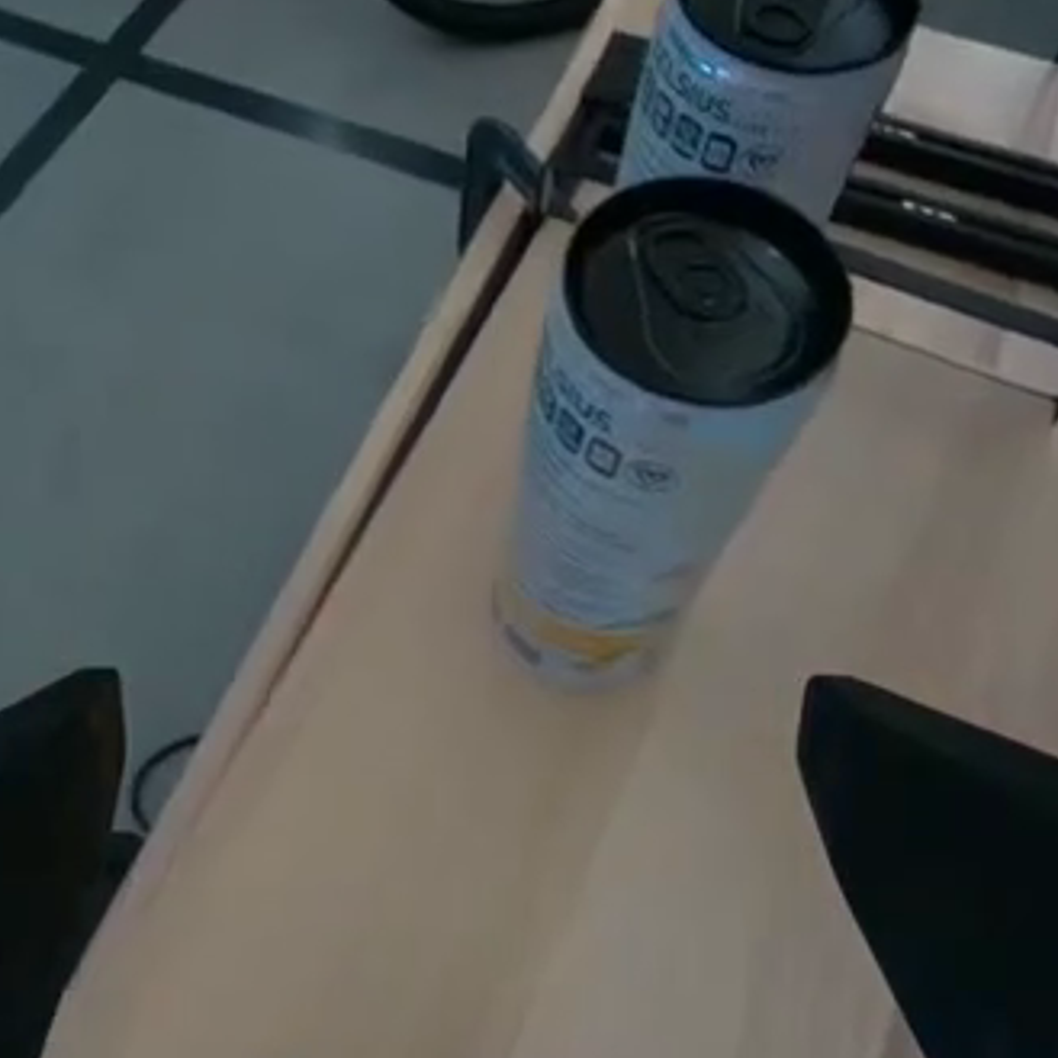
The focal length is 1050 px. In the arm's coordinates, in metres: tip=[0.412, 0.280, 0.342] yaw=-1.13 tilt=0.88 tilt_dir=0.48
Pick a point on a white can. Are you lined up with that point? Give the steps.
White can: pixel (651, 419)
Where the gripper would land if lowered vertically: (467, 996)
Error right in the picture: about 0.034 m
Error up in the picture: about 0.078 m
Picture right, in the arm's axes = (cos(yaw), sin(yaw)) = (cos(-1.13), sin(-1.13)) = (0.427, -0.904)
Picture up, in the arm's axes = (-sin(yaw), cos(yaw)) = (0.904, 0.427)
Move = error right * picture right + error up * picture up = 0.034 * (0.427, -0.904) + 0.078 * (0.904, 0.427) = (0.085, 0.003) m
New position = tip + move = (0.412, 0.280) + (0.085, 0.003) = (0.497, 0.283) m
Length of the move = sqrt(0.085^2 + 0.003^2) = 0.085 m
Lined up (within 0.02 m)? 0.085 >= 0.02, so no
